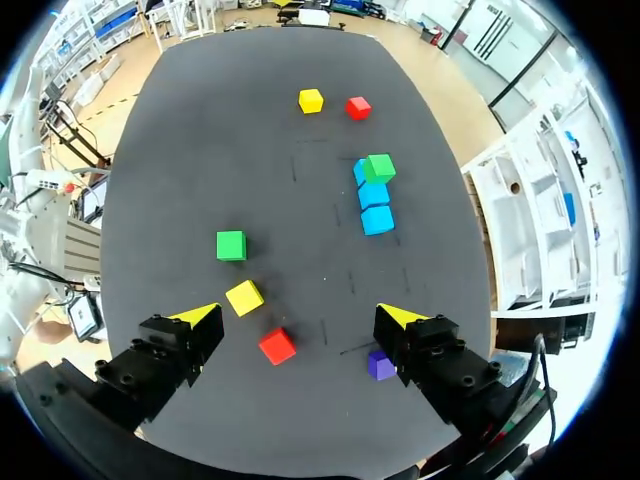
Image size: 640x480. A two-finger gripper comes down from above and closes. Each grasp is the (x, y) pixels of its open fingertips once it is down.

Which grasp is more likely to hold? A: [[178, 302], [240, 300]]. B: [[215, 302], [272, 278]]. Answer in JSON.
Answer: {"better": "B", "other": "finger_hits_object"}

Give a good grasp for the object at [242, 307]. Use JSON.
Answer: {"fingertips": [[228, 307], [266, 286]]}

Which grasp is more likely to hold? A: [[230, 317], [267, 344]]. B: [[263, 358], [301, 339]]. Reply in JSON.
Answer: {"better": "B", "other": "finger_hits_object"}

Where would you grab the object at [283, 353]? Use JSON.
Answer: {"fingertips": [[260, 353], [295, 332]]}

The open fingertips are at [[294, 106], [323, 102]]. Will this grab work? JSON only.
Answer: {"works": true}

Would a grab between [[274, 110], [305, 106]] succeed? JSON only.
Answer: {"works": false, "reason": "finger_hits_object"}

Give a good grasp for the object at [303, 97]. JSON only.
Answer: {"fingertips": [[285, 100], [334, 110]]}

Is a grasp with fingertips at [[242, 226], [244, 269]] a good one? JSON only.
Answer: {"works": true}

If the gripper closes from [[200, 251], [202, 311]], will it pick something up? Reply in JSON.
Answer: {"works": false, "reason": "misses"}

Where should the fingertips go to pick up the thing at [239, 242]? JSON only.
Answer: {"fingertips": [[213, 248], [254, 248]]}

